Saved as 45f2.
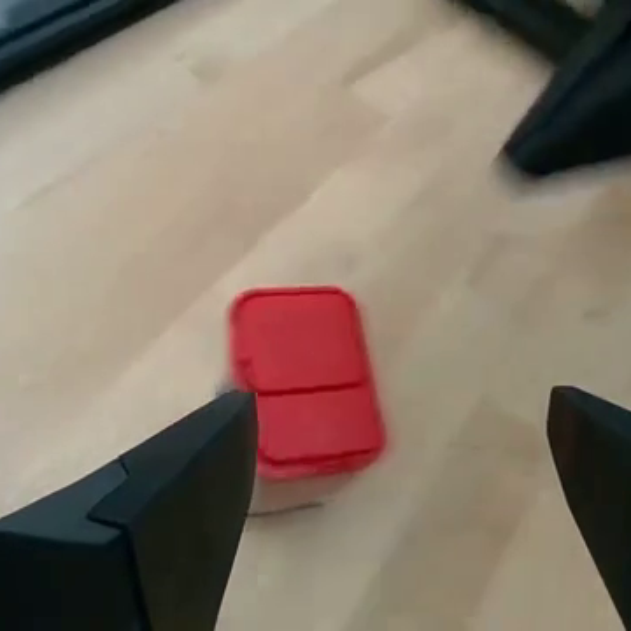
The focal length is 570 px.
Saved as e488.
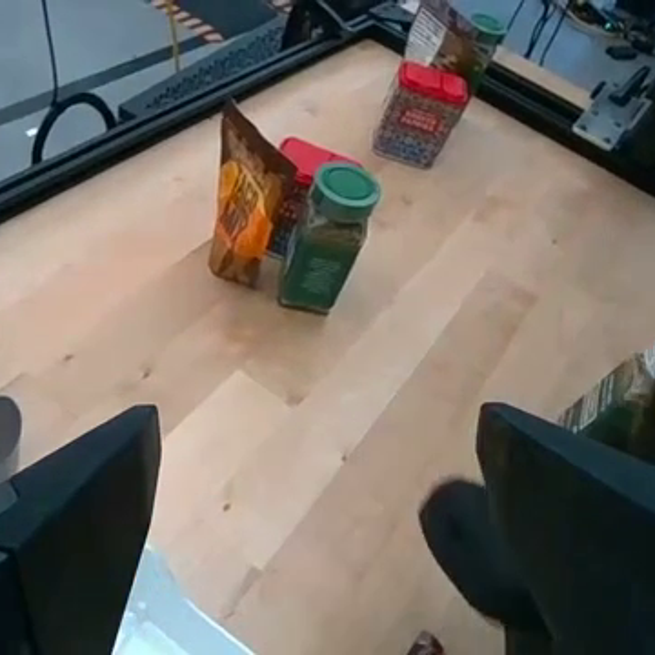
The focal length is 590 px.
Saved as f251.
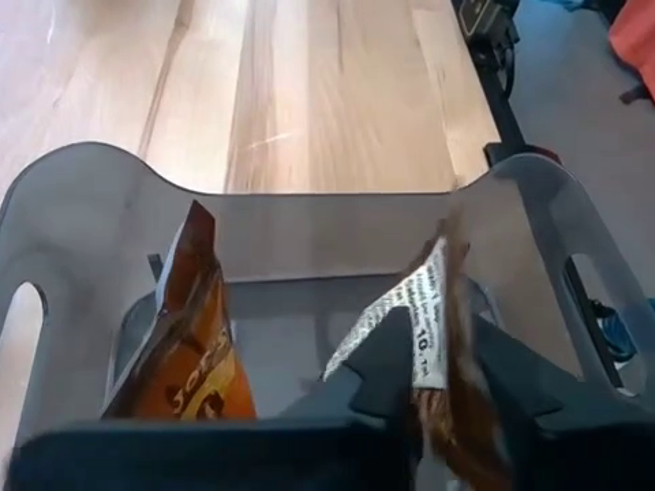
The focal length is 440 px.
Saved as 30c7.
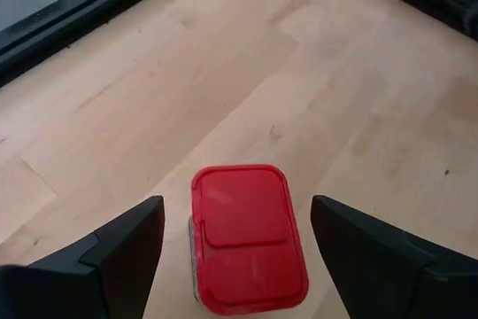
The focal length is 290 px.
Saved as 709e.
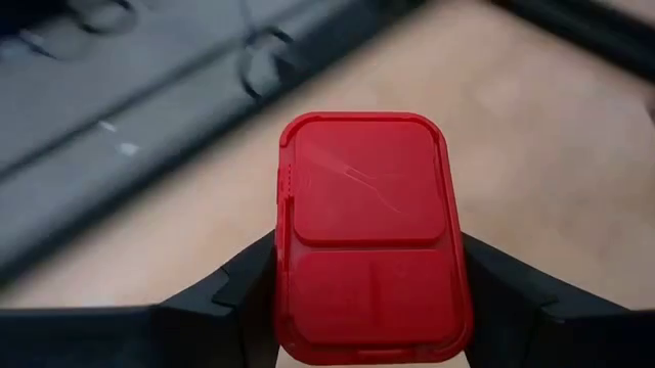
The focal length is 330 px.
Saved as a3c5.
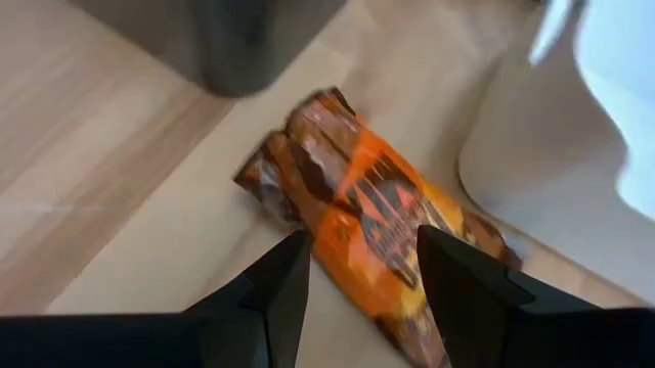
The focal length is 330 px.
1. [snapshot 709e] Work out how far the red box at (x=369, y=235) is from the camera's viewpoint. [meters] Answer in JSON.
{"estimate_m": 0.08}
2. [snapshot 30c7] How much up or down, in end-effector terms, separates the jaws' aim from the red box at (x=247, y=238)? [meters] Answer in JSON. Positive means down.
{"down_m": 0.02}
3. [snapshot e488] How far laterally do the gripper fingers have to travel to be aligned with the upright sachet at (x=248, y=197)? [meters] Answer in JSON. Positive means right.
{"right_m": -0.02}
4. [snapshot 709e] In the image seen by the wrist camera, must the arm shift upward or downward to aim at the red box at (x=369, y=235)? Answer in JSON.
{"estimate": "up"}
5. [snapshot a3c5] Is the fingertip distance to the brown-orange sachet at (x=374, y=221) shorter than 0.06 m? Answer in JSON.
{"estimate": true}
